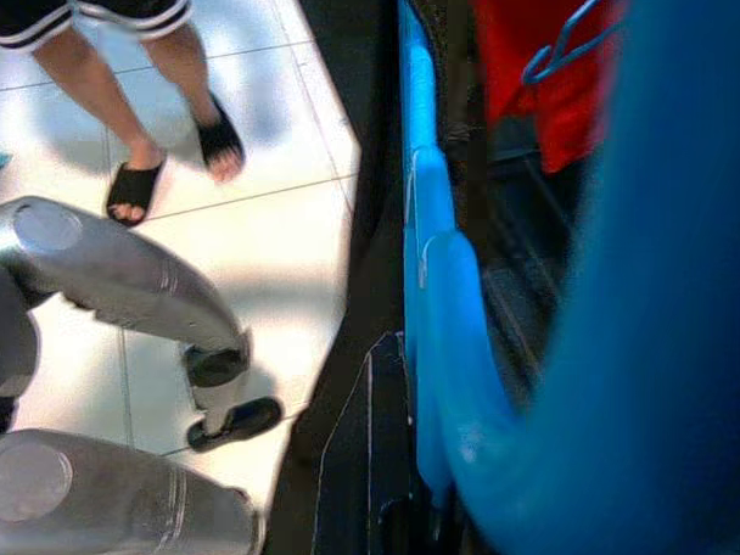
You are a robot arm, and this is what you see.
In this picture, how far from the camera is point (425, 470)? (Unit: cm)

About 6.7 centimetres.

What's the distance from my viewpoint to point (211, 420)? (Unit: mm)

About 786 millimetres.

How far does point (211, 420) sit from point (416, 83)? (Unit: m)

About 0.778 metres.

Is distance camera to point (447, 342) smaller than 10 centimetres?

Yes.

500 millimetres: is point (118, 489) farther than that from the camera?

No.

